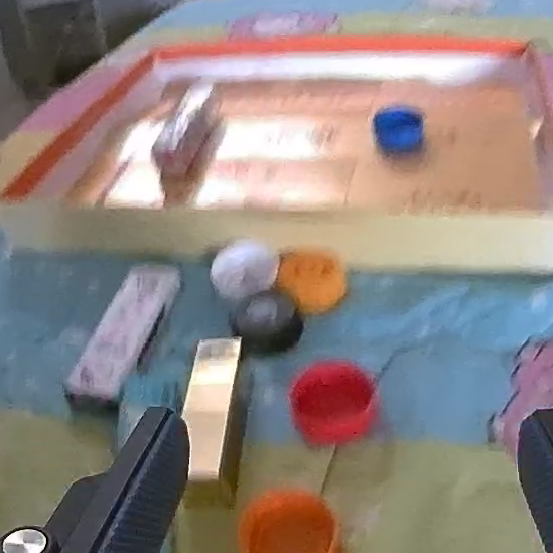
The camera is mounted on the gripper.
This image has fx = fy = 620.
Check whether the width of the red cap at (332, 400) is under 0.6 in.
no

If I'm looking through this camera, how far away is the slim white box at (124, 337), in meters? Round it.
about 0.25 m

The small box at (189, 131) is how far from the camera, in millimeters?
about 363 mm

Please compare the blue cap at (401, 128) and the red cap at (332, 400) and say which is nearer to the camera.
the red cap

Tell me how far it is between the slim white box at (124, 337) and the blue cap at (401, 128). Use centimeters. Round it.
about 20 cm

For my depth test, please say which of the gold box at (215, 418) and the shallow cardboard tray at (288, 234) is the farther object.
the shallow cardboard tray

